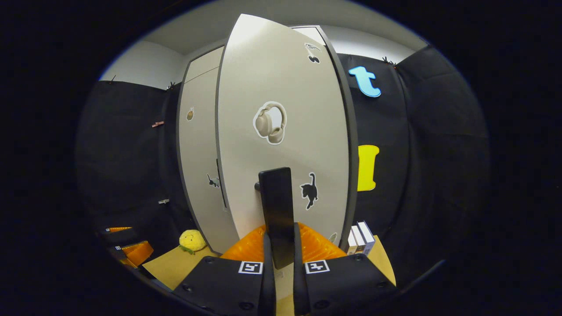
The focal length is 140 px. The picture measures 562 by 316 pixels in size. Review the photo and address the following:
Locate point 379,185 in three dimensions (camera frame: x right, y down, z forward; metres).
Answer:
(0.515, 0.145, 0.610)

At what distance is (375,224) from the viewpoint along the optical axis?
639 millimetres

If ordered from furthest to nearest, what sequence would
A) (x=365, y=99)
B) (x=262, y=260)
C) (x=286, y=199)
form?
(x=365, y=99) → (x=286, y=199) → (x=262, y=260)

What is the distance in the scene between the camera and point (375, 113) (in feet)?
1.846

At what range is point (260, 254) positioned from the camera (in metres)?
0.078

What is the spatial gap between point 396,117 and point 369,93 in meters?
0.218

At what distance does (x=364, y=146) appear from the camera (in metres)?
0.590

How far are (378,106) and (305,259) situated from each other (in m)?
0.790

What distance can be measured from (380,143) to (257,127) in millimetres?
691

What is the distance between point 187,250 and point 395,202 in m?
1.108

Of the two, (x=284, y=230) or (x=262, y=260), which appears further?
(x=284, y=230)

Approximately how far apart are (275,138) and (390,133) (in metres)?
0.737

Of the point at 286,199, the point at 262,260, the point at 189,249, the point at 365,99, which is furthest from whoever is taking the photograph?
the point at 365,99

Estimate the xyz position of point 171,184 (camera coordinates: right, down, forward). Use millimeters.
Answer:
(-737, 175, 716)

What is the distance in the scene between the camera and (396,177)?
58.9cm

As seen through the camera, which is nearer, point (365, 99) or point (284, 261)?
point (284, 261)

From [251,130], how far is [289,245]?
135mm

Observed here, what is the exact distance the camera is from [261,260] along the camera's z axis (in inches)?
2.78

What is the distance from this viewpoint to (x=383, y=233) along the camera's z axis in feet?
2.097

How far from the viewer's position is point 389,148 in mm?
578

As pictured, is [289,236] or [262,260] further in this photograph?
[289,236]

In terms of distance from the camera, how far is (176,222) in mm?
712

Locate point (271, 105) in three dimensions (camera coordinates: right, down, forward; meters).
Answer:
(-0.010, -0.064, 0.130)
